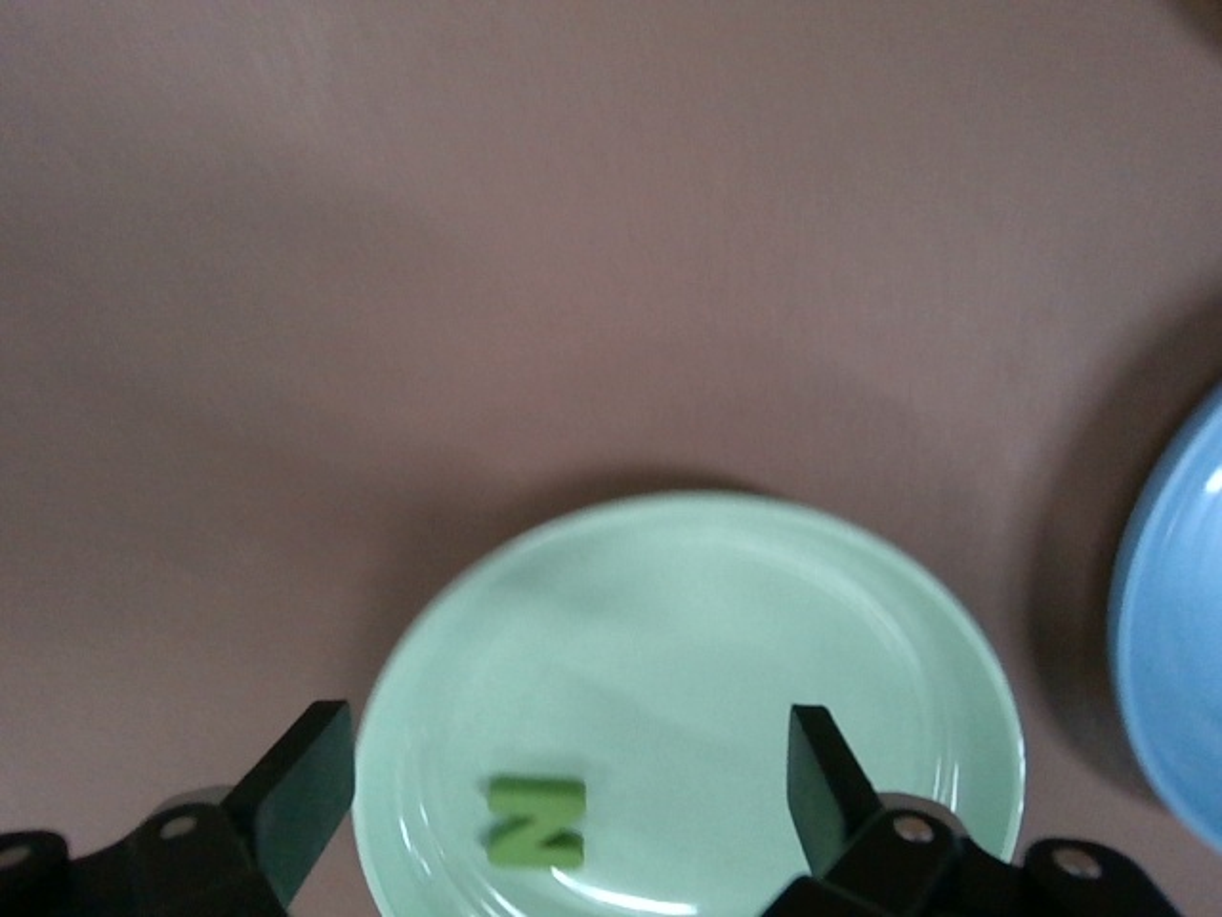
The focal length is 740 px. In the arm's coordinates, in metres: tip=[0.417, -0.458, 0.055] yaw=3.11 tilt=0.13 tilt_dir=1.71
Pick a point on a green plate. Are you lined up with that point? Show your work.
Green plate: at (631, 650)
Where the gripper would land: (578, 628)
Offset right in the picture ≈ 0.015 m
Offset up in the picture ≈ -0.009 m
Picture right, in the arm's axes = (cos(yaw), sin(yaw)) = (cos(3.11), sin(3.11)) = (-1.000, 0.032)
Picture up, in the arm's axes = (-sin(yaw), cos(yaw)) = (-0.032, -1.000)
Move = offset right × picture right + offset up × picture up = 0.015 × (-1.000, 0.032) + (-0.009) × (-0.032, -1.000) = (-0.015, 0.009) m
Goal = tip + move = (0.417, -0.458) + (-0.015, 0.009) = (0.402, -0.449) m
Length of the move = √((-0.015)² + 0.009²) = 0.017 m
Lined up (within 0.02 m)? 0.017 < 0.02, so yes
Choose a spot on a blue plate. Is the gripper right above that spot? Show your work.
Blue plate: at (1169, 564)
Where the gripper would land: (578, 628)
Offset right in the picture ≈ 0.177 m
Offset up in the picture ≈ 0.017 m
Picture right, in the arm's axes = (cos(yaw), sin(yaw)) = (cos(3.11), sin(3.11)) = (-1.000, 0.032)
Picture up, in the arm's axes = (-sin(yaw), cos(yaw)) = (-0.032, -1.000)
Move = offset right × picture right + offset up × picture up = 0.177 × (-1.000, 0.032) + 0.017 × (-0.032, -1.000) = (-0.178, -0.011) m
Goal = tip + move = (0.417, -0.458) + (-0.178, -0.011) = (0.239, -0.469) m
Length of the move = √((-0.178)² + (-0.011)²) = 0.178 m
Lined up (within 0.02 m)? 0.178 ≥ 0.02, so no
